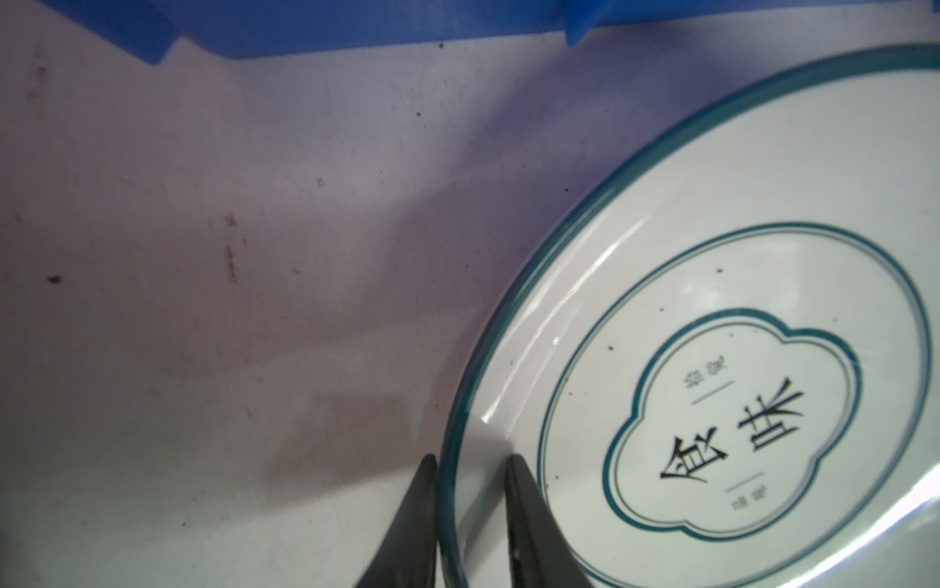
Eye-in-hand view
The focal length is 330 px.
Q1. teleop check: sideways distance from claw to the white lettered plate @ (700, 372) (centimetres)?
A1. 7.4 cm to the right

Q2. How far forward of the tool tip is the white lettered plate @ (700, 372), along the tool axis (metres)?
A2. 0.021 m

